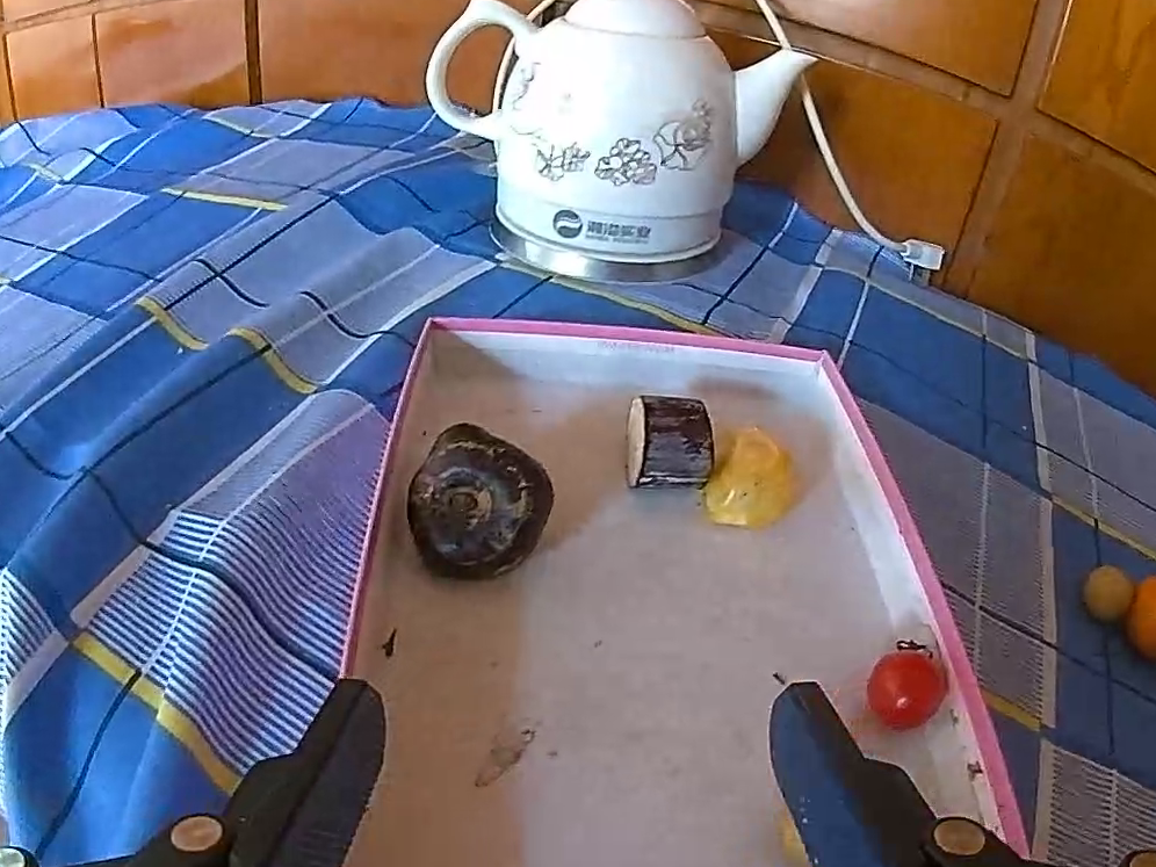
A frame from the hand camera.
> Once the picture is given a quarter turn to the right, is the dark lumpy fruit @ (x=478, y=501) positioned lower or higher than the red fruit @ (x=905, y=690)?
Higher
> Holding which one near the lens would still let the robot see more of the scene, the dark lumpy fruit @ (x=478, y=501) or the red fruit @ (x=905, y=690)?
The red fruit
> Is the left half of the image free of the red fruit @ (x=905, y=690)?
Yes
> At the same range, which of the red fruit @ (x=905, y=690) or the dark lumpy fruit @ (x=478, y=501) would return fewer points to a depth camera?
The red fruit
